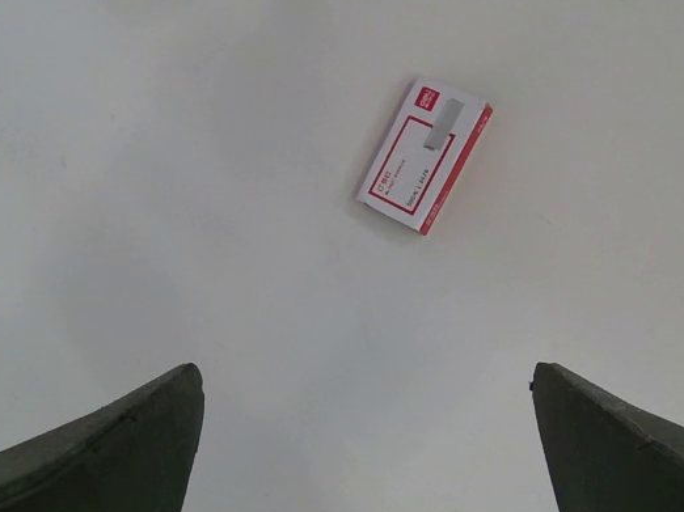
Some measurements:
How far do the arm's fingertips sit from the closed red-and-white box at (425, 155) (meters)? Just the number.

0.160

